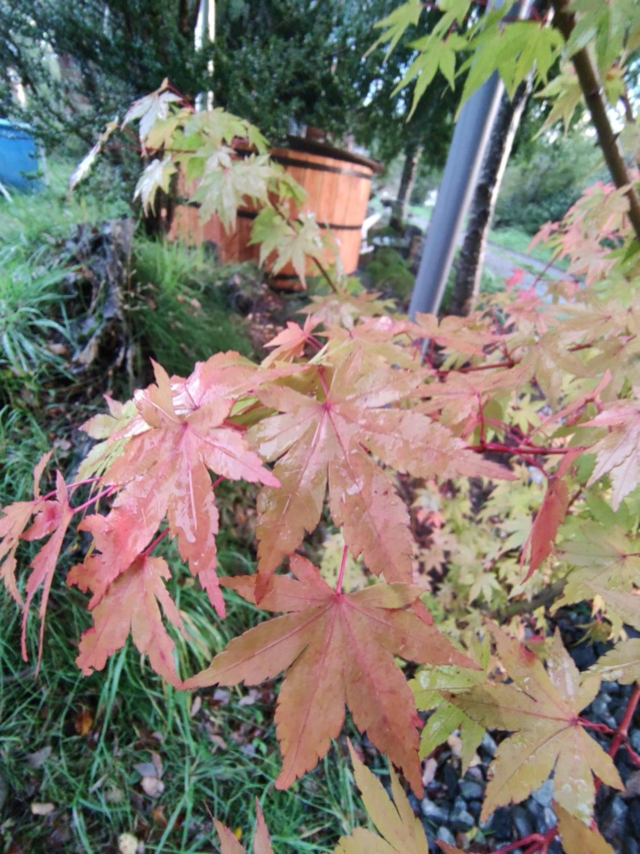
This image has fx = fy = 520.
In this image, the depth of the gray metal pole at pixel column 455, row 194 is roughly 4.3 feet.
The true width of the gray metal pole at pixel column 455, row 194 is 0.3 feet.
